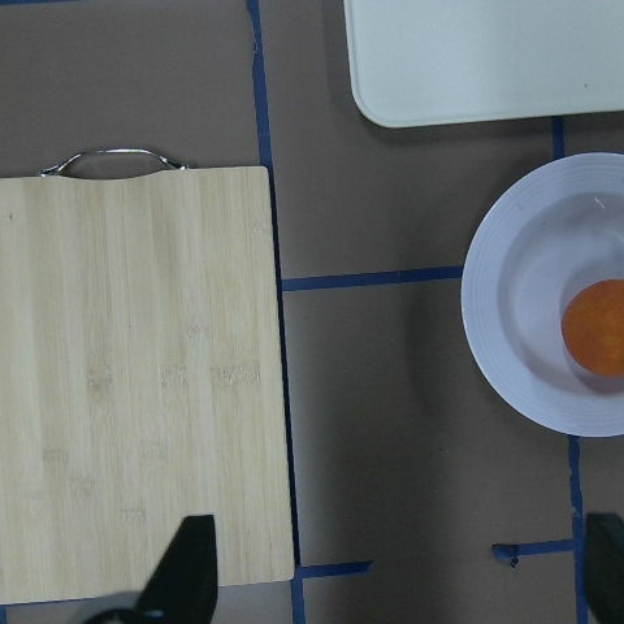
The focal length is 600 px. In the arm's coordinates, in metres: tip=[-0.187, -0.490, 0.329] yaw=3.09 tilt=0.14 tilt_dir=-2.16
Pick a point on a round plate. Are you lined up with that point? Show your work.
Round plate: at (588, 220)
Going straight down, the gripper lands at: (338, 386)
Error right in the picture ≈ 0.204 m
Error up in the picture ≈ 0.133 m
Picture right, in the arm's axes = (cos(yaw), sin(yaw)) = (cos(3.09), sin(3.09)) = (-0.999, 0.052)
Picture up, in the arm's axes = (-sin(yaw), cos(yaw)) = (-0.052, -0.999)
Move = error right × picture right + error up × picture up = 0.204 × (-0.999, 0.052) + 0.133 × (-0.052, -0.999) = (-0.211, -0.122) m
Target = tip + move = (-0.187, -0.490) + (-0.211, -0.122) = (-0.398, -0.612) m
Distance to move = √((-0.211)² + (-0.122)²) = 0.244 m
Lined up (within 0.02 m)? 0.244 ≥ 0.02, so no
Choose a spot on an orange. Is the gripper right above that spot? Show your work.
Orange: at (618, 321)
Going straight down, the gripper lands at: (338, 386)
Error right in the picture ≈ 0.200 m
Error up in the picture ≈ 0.050 m
Picture right, in the arm's axes = (cos(yaw), sin(yaw)) = (cos(3.09), sin(3.09)) = (-0.999, 0.052)
Picture up, in the arm's axes = (-sin(yaw), cos(yaw)) = (-0.052, -0.999)
Move = error right × picture right + error up × picture up = 0.200 × (-0.999, 0.052) + 0.050 × (-0.052, -0.999) = (-0.202, -0.040) m
Target = tip + move = (-0.187, -0.490) + (-0.202, -0.040) = (-0.389, -0.530) m
Distance to move = √((-0.202)² + (-0.040)²) = 0.206 m
Lined up (within 0.02 m)? 0.206 ≥ 0.02, so no
